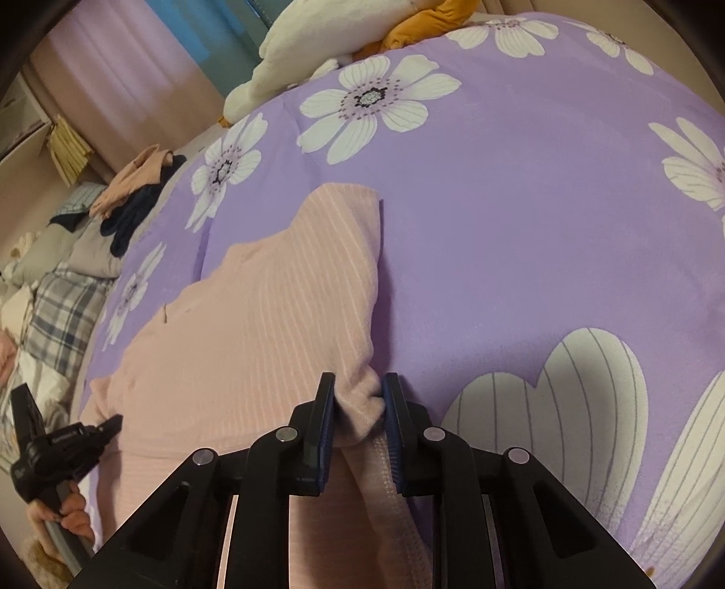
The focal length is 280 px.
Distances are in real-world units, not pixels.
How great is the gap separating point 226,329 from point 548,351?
18.7 centimetres

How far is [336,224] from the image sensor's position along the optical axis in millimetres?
146

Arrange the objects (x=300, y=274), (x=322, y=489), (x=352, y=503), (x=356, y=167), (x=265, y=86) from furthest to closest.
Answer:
(x=265, y=86) → (x=356, y=167) → (x=300, y=274) → (x=352, y=503) → (x=322, y=489)

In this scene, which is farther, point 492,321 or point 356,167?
point 356,167

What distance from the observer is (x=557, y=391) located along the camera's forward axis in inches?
3.15

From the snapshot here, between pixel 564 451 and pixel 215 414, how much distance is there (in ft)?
0.565

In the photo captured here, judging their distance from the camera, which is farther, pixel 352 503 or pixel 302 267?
pixel 302 267

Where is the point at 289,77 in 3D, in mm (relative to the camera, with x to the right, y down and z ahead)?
(-163, -526, 451)

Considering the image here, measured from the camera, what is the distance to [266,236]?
234 millimetres

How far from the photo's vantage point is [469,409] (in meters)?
0.093

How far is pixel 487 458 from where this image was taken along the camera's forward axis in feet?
0.226

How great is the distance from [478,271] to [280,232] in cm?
16.1

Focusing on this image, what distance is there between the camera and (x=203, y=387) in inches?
6.28

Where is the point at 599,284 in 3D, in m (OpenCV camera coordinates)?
(0.103, -0.012, 0.088)

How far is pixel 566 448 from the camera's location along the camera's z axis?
0.068 meters

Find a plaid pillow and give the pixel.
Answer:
[59, 313]

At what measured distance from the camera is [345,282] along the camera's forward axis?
0.128 metres

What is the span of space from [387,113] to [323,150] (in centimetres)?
8.8
